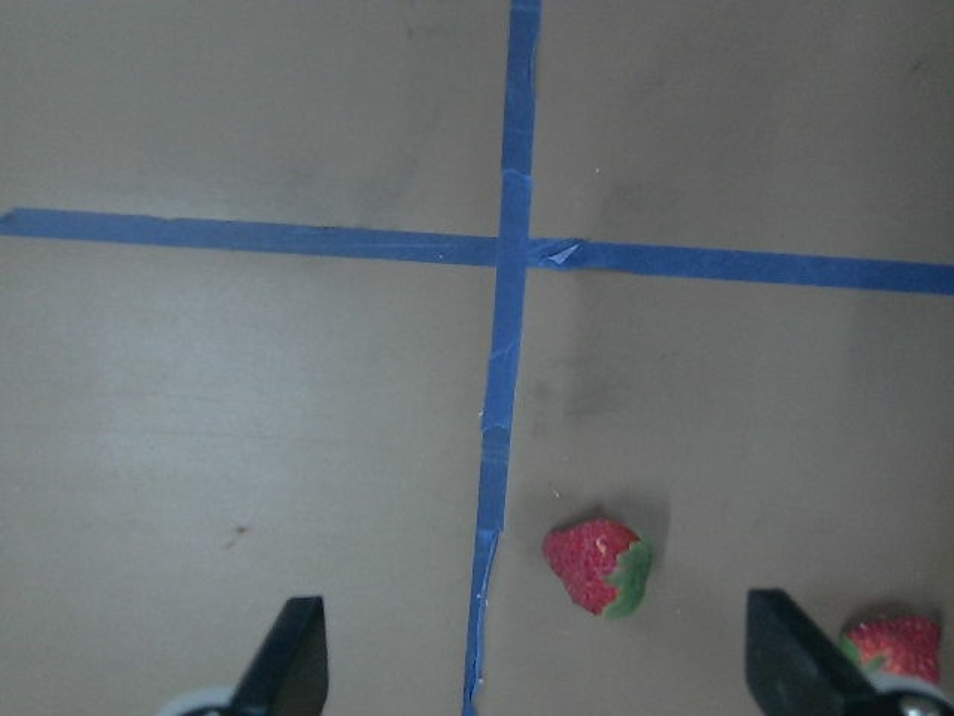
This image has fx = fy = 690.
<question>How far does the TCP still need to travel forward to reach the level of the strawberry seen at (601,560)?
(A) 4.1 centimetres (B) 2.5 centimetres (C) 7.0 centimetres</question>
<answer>(C)</answer>
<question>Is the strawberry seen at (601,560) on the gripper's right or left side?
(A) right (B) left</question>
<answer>(A)</answer>
